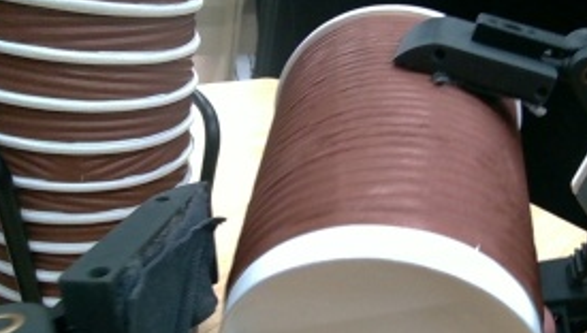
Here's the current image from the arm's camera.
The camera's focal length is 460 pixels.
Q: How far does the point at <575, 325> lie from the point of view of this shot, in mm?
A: 133
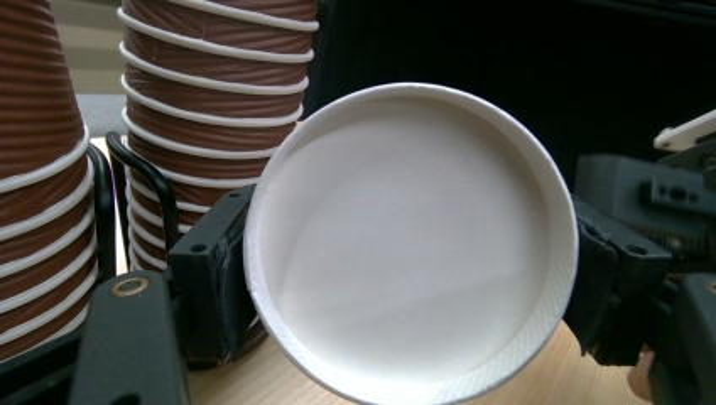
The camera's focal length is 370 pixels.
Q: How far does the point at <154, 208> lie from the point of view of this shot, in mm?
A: 180
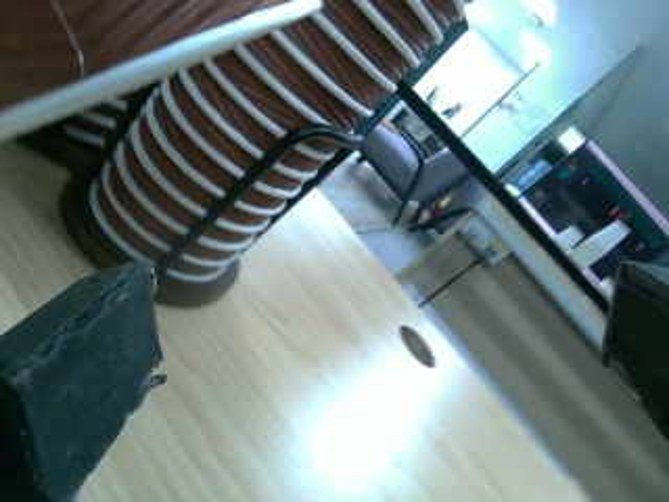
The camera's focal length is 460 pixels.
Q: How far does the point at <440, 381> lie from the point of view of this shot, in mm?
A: 425
